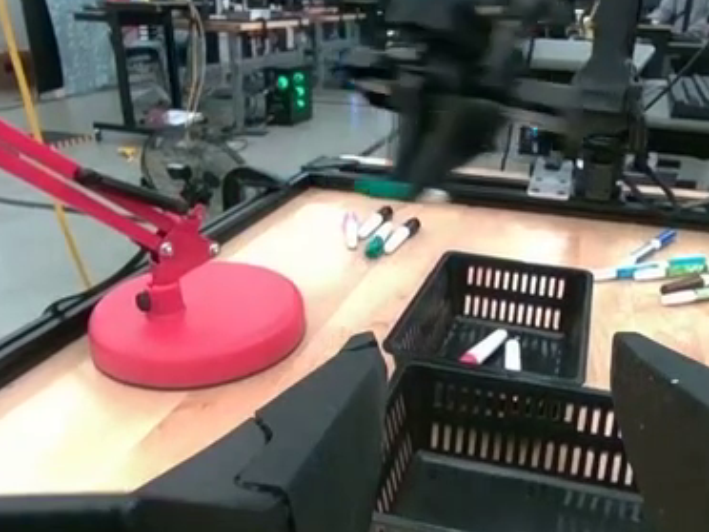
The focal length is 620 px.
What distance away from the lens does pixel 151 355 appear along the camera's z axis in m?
0.411

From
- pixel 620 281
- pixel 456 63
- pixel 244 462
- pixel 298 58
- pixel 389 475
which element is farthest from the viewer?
pixel 298 58

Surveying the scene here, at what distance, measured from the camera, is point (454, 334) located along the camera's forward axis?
1.532ft

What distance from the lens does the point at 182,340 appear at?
1.389 feet

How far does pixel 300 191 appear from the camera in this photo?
79.3 centimetres

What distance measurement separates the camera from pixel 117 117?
3921mm

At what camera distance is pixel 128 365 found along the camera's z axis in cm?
41.3

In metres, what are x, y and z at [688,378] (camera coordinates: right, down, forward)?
(0.046, 0.015, 0.079)

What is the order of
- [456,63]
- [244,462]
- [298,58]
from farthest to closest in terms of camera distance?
[298,58] > [456,63] > [244,462]

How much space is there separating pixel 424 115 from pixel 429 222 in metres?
0.296

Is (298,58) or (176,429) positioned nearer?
(176,429)

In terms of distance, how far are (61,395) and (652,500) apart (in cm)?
39.8

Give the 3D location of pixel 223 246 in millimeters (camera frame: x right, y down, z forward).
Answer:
(-127, -19, 635)

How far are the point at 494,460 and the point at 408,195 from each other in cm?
47.5

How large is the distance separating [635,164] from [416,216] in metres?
0.281

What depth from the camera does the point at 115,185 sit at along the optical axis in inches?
15.76

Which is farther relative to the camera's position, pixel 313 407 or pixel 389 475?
pixel 389 475

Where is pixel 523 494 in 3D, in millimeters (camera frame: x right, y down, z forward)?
(89, 121, 320)

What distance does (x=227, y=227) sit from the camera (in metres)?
0.648

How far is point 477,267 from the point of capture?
0.468 metres

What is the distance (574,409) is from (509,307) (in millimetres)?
173

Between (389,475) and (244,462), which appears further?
(389,475)

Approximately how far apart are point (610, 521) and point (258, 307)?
0.888 feet
